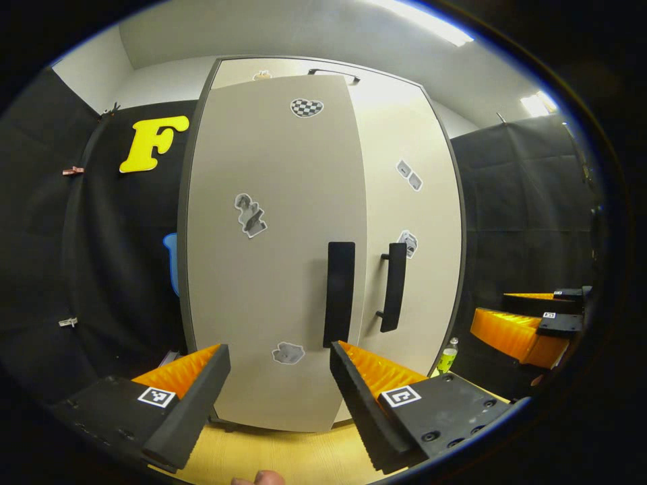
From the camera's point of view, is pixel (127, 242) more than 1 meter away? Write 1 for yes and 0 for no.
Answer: 0
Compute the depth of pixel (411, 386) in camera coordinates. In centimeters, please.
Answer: 7.4
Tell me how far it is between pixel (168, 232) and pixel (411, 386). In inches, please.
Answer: 35.1
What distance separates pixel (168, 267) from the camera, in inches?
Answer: 26.7
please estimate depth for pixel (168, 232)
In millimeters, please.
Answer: 679
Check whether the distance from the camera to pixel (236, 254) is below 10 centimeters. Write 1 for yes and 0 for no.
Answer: 0
